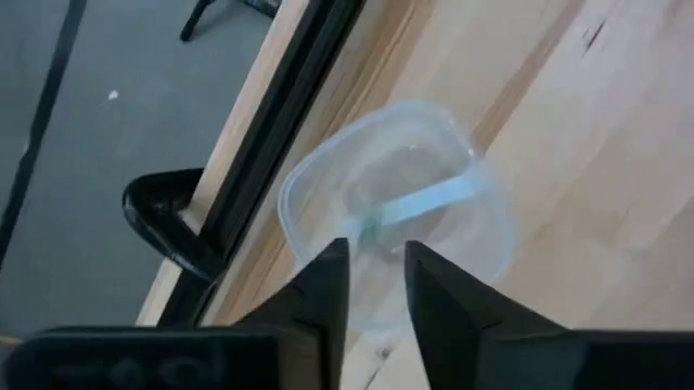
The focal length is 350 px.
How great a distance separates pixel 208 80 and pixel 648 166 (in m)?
1.225

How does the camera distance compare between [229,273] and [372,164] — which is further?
[229,273]

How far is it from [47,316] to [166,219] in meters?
1.895

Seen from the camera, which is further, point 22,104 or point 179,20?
point 22,104

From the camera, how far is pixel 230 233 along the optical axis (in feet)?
0.682

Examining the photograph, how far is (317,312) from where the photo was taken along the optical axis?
0.206 feet

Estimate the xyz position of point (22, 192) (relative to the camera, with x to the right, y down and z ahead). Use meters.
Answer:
(-1.401, -0.026, 1.486)

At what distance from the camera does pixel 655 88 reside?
0.508 feet

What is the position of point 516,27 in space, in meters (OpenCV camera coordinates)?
(0.080, -0.082, 0.166)

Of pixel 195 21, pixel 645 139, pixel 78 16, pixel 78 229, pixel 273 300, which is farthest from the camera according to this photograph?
pixel 78 229

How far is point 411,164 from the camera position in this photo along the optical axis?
7.51 inches

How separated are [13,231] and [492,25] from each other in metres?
2.084

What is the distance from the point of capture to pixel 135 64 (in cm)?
122.5

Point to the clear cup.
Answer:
[324, 172]

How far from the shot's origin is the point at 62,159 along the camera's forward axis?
1.390 meters

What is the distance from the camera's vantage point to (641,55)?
0.155 meters

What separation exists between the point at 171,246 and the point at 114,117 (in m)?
1.378

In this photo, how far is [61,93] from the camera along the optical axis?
134.5 centimetres
